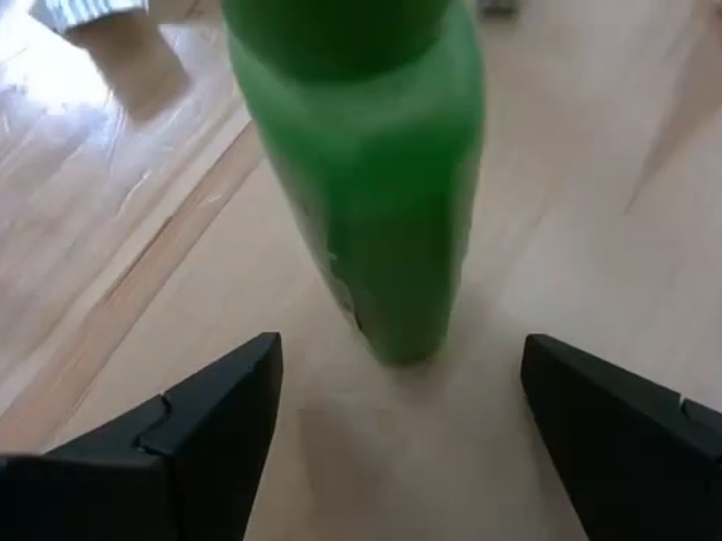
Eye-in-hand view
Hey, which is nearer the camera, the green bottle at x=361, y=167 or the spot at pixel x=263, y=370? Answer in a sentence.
Of the green bottle at x=361, y=167 and the spot at pixel x=263, y=370, nearest the camera position is the green bottle at x=361, y=167.
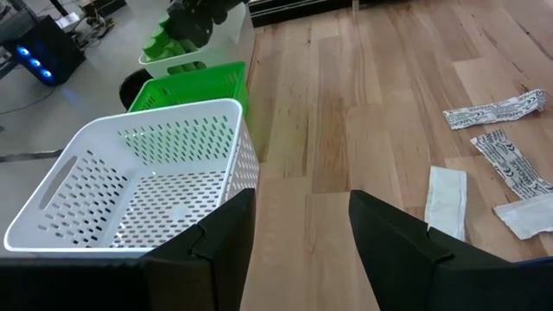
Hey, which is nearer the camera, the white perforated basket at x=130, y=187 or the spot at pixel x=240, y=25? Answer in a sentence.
Of the white perforated basket at x=130, y=187 and the spot at pixel x=240, y=25, nearest the camera position is the white perforated basket at x=130, y=187.
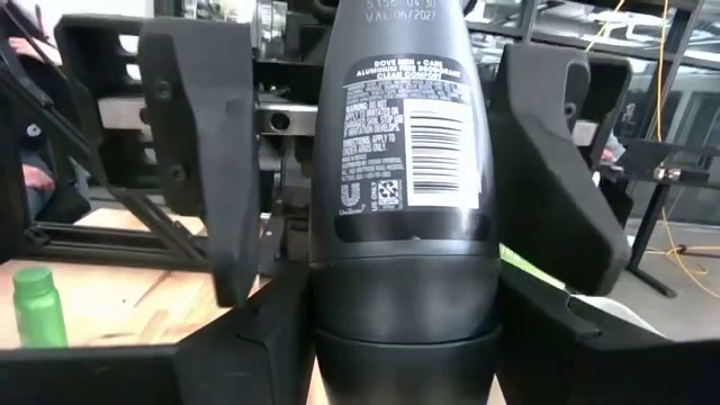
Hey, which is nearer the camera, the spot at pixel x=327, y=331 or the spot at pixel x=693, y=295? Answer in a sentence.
Of the spot at pixel x=327, y=331 and the spot at pixel x=693, y=295, nearest the camera position is the spot at pixel x=327, y=331.
